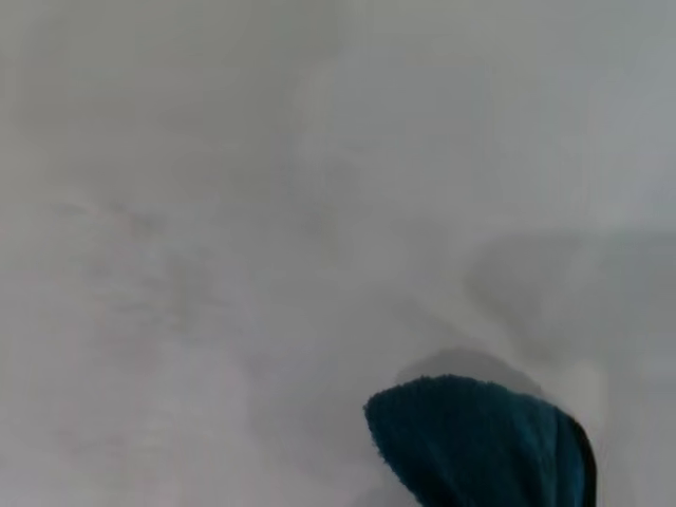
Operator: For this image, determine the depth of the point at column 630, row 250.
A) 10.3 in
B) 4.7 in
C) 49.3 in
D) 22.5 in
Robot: A) 10.3 in
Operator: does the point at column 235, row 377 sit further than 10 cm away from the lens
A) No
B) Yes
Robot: B) Yes
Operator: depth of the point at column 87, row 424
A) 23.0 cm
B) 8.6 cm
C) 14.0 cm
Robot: A) 23.0 cm
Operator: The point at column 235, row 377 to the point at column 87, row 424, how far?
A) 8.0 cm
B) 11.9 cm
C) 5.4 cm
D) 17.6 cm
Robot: C) 5.4 cm
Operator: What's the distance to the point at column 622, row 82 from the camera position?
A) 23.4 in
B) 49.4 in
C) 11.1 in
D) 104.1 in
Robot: C) 11.1 in
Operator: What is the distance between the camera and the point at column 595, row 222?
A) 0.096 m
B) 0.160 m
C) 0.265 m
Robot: C) 0.265 m
